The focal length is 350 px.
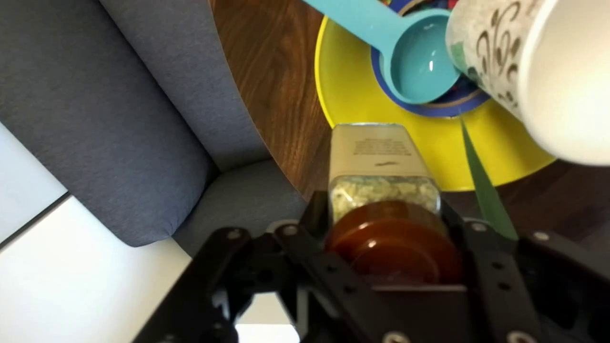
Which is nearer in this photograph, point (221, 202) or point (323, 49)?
point (323, 49)

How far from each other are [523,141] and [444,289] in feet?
0.64

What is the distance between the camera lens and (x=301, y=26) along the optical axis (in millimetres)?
296

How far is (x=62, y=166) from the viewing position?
1038 millimetres

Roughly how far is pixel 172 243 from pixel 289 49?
4.091 feet

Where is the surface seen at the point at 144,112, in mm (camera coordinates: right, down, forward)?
(-528, -195, 1132)

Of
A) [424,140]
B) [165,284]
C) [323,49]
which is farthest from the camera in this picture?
[165,284]

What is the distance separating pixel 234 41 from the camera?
0.33 metres

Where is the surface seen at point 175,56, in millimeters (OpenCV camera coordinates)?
(-421, -371, 1112)

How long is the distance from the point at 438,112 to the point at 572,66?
5.78 inches

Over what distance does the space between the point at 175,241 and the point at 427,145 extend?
4.297ft

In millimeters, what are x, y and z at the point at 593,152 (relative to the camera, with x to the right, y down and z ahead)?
(108, -8, 132)

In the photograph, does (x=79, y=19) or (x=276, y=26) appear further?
(x=79, y=19)

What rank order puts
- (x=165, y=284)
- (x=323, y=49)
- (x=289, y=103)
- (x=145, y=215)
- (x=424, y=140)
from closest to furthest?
(x=323, y=49) → (x=424, y=140) → (x=289, y=103) → (x=145, y=215) → (x=165, y=284)

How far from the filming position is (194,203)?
131.9cm

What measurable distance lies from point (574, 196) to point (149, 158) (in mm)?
1130

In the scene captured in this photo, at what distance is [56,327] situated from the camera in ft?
3.46

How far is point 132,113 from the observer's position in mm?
1099

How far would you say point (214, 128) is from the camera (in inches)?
49.12

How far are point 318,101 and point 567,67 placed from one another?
0.23m

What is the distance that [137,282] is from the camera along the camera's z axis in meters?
1.26

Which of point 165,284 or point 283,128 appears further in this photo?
point 165,284

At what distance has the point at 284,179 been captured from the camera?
1.18 metres
